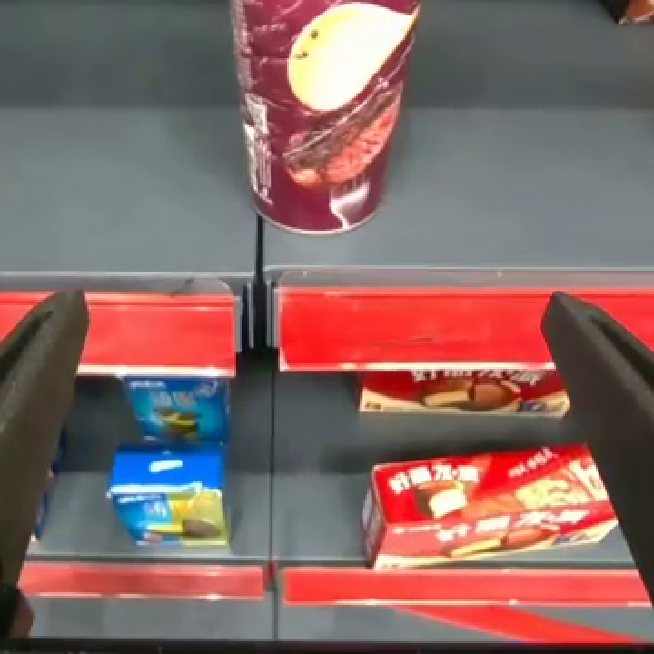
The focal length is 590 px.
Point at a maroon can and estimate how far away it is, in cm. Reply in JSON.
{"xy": [322, 48], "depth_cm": 21.5}
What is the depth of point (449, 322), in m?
0.27
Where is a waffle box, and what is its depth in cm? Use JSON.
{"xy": [455, 509], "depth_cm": 50.4}
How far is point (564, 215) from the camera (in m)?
0.29
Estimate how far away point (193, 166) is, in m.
0.32
